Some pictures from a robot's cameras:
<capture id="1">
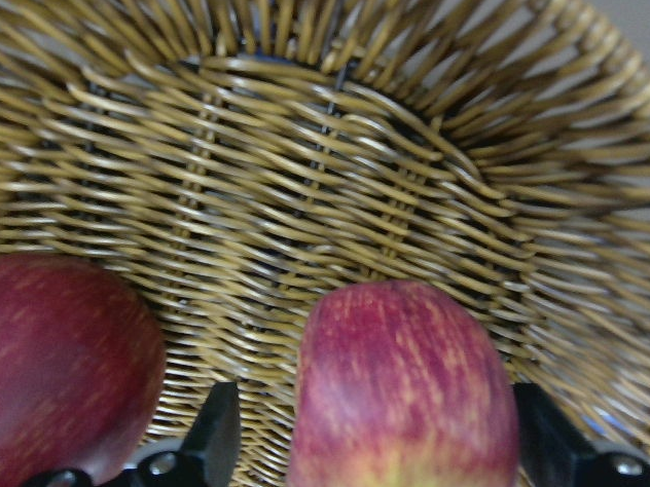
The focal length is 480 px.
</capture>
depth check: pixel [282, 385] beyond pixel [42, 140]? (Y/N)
Y
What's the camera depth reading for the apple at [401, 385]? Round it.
11cm
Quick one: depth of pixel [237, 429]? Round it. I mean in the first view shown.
14cm
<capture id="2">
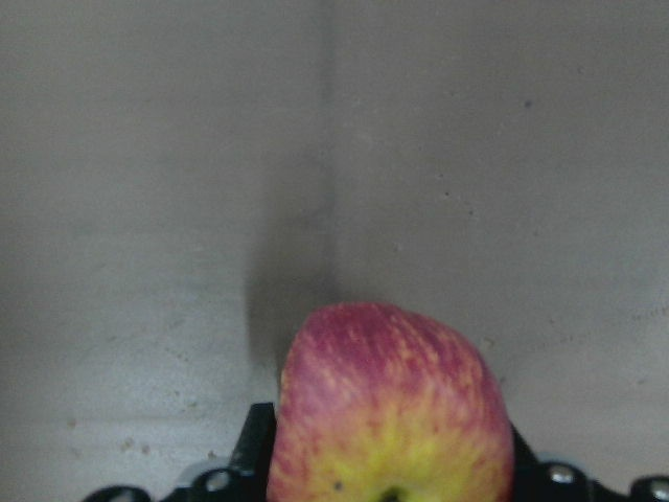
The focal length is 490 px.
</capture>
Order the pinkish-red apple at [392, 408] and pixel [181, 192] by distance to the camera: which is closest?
the pinkish-red apple at [392, 408]
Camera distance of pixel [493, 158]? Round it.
15cm
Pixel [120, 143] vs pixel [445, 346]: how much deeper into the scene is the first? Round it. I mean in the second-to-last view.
3cm
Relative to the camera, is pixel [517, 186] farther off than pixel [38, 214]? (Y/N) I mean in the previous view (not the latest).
N
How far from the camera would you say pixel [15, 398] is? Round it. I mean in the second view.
16cm
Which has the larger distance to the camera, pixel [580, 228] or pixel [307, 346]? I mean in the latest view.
pixel [580, 228]
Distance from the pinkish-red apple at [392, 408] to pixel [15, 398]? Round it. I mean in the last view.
13cm
